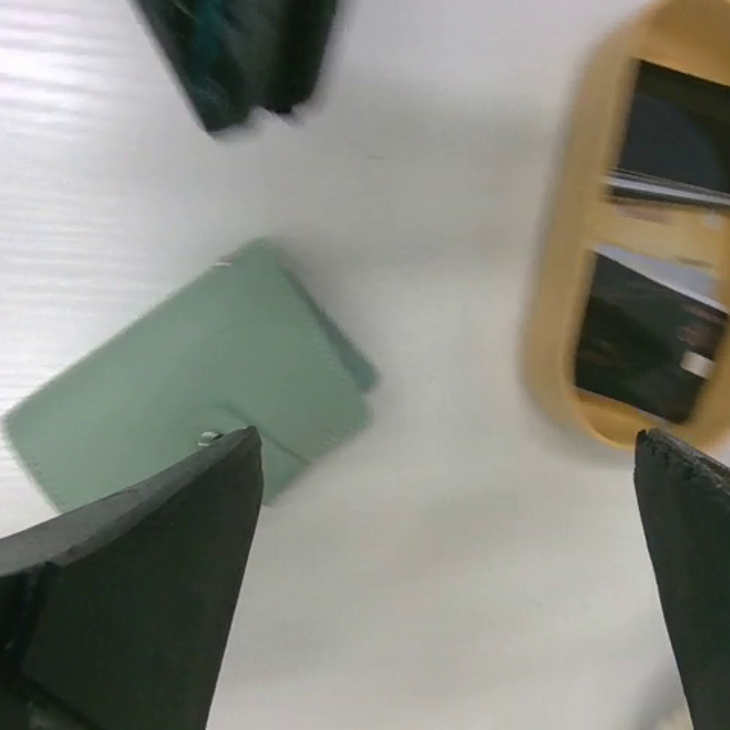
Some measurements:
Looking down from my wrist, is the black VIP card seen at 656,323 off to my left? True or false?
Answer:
False.
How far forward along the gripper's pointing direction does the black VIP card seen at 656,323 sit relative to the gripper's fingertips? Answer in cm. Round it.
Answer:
Close to 12 centimetres.
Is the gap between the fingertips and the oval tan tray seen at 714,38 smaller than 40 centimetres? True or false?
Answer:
True.
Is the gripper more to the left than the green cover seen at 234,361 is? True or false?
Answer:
False.
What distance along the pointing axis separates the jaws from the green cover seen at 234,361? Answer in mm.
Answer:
It's 65 millimetres.
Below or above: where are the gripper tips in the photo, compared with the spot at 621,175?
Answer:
The gripper tips appear below the spot at 621,175 in the photo.
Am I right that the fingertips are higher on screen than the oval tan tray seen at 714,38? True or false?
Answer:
False.
